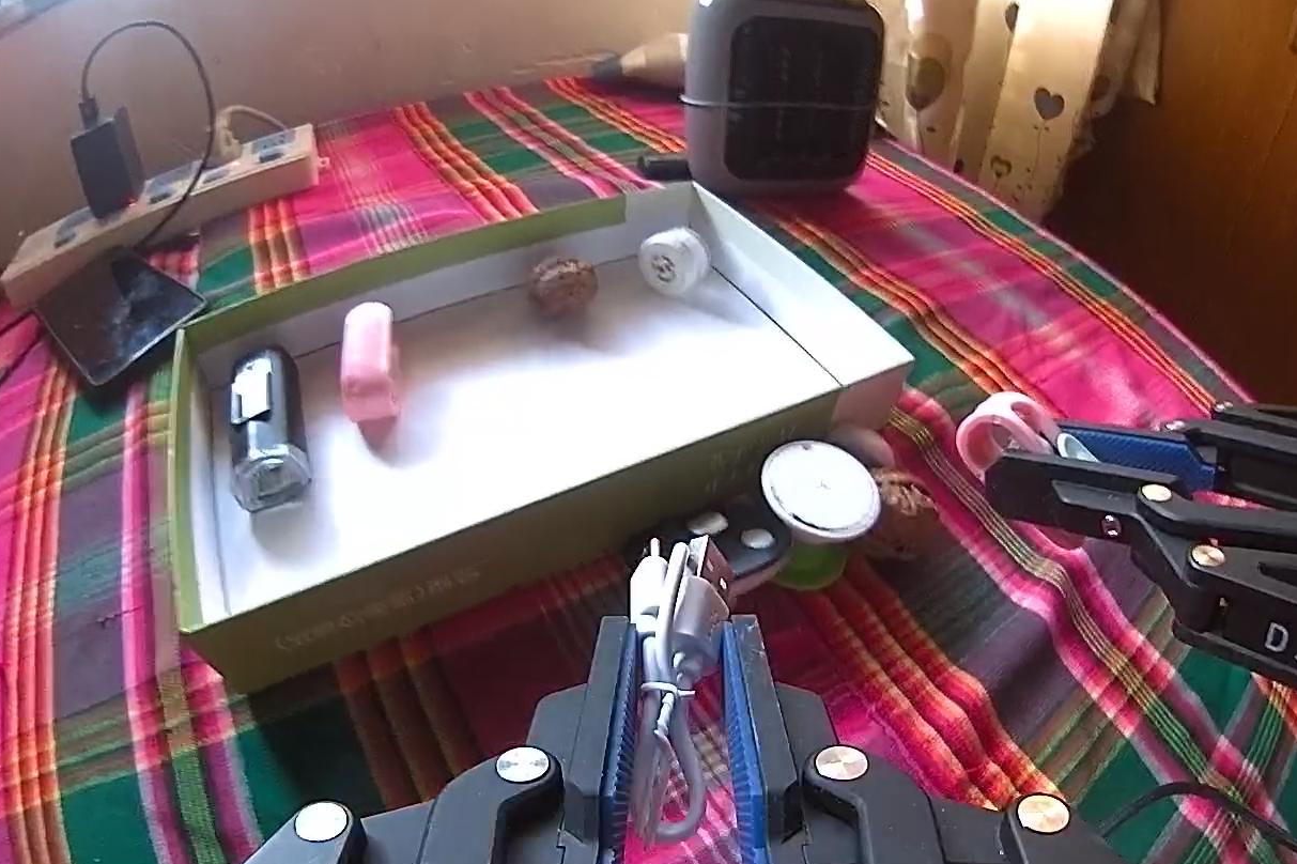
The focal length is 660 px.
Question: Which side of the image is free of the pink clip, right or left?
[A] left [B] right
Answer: B

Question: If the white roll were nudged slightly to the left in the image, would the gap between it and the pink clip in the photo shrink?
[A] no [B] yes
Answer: B

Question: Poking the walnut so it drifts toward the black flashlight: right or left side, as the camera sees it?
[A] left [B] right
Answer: B

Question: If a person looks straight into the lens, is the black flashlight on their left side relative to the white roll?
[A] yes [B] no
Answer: B

